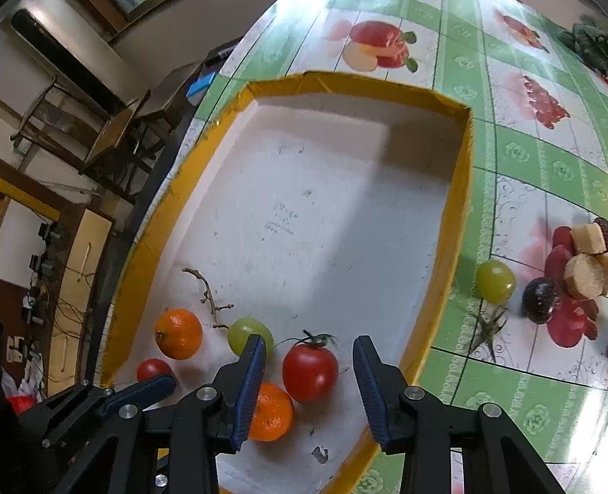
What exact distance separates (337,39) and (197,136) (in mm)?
178

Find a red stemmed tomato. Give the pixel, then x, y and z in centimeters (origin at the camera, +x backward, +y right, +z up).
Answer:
[309, 372], at (-12.9, 0.3, -6.5)

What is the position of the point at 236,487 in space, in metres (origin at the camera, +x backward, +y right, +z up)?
(-0.123, -0.046, -0.159)

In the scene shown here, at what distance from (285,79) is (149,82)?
1779 millimetres

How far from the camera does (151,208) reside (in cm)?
21.9

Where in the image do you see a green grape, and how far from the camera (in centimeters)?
[494, 280], 12.5 centimeters

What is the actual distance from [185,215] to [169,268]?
0.147 ft

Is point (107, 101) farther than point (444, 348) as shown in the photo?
Yes

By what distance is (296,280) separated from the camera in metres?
0.173

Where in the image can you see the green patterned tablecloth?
(533, 163)

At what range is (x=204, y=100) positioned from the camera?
0.785 ft

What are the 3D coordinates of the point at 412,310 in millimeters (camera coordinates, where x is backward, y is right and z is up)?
(-147, 64, -36)

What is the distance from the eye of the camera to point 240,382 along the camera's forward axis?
0.082 meters

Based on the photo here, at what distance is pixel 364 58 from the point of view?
0.219 m

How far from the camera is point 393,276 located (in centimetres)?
15.7

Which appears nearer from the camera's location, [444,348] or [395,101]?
[444,348]

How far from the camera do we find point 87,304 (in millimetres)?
1188

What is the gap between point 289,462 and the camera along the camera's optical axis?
0.132 metres

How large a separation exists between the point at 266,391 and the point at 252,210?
0.414 feet

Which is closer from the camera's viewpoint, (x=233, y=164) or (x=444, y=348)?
(x=444, y=348)
